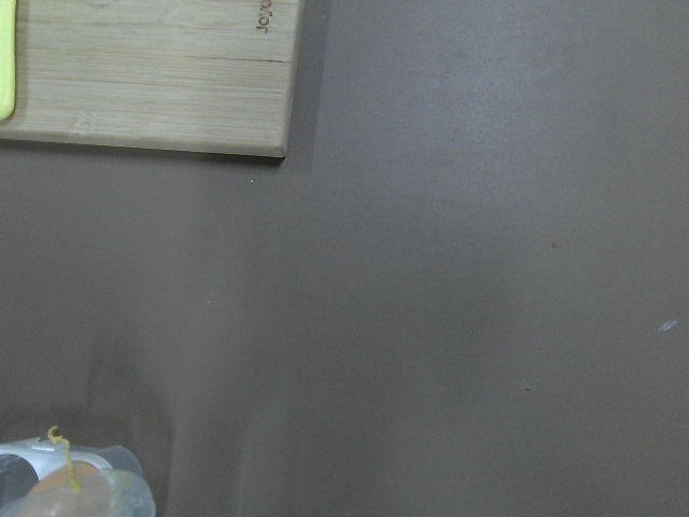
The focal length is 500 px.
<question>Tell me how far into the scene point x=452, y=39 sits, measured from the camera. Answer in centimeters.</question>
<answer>36.0</answer>
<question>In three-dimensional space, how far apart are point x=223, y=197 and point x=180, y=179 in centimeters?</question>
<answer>3.5</answer>
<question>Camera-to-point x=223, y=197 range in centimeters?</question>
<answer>35.3</answer>
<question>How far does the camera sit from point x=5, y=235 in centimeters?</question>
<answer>35.9</answer>
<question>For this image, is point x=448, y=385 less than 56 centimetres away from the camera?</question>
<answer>yes</answer>
